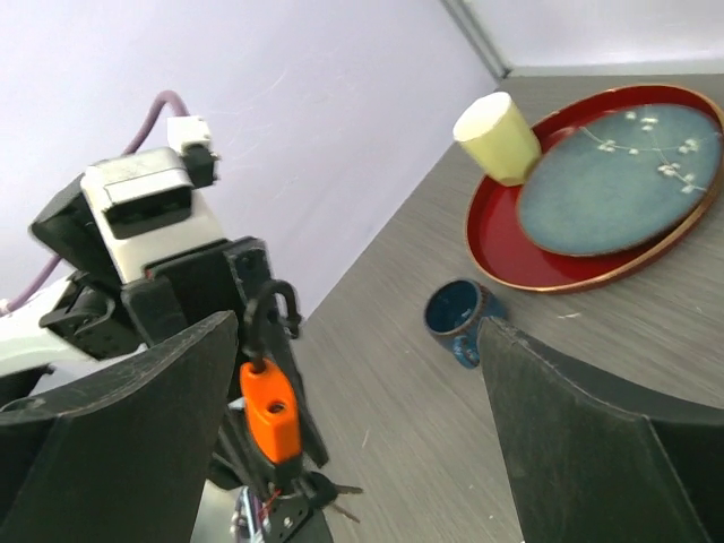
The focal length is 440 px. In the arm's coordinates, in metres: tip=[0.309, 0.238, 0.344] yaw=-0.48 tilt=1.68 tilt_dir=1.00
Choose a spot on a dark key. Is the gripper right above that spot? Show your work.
Dark key: at (327, 492)
Going straight down, the gripper lands: below the image
Offset right in the image ≈ -0.104 m
Offset up in the image ≈ 0.000 m
Image right, in the arm's axes = (cos(yaw), sin(yaw)) = (cos(-0.48), sin(-0.48)) = (0.887, -0.462)
Image up, in the arm's axes = (-sin(yaw), cos(yaw)) = (0.462, 0.887)
Move = offset right × image right + offset up × image up = -0.104 × (0.887, -0.462) + 0.000 × (0.462, 0.887) = (-0.092, 0.048) m
Goal = tip + move = (0.309, 0.238) + (-0.092, 0.048) = (0.217, 0.286) m
Length of the move = √((-0.092)² + 0.048²) = 0.104 m
Lined up (within 0.02 m)? 0.104 ≥ 0.02, so no
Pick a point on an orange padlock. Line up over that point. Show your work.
Orange padlock: at (268, 412)
Going straight down, the gripper lands: below the image
Offset right in the image ≈ -0.068 m
Offset up in the image ≈ 0.002 m
Image right, in the arm's axes = (cos(yaw), sin(yaw)) = (cos(-0.48), sin(-0.48)) = (0.887, -0.462)
Image up, in the arm's axes = (-sin(yaw), cos(yaw)) = (0.462, 0.887)
Move = offset right × image right + offset up × image up = -0.068 × (0.887, -0.462) + 0.002 × (0.462, 0.887) = (-0.059, 0.033) m
Goal = tip + move = (0.309, 0.238) + (-0.059, 0.033) = (0.250, 0.271) m
Length of the move = √((-0.059)² + 0.033²) = 0.068 m
Lined up before moving (within 0.02 m)? 0.068 ≥ 0.02, so no
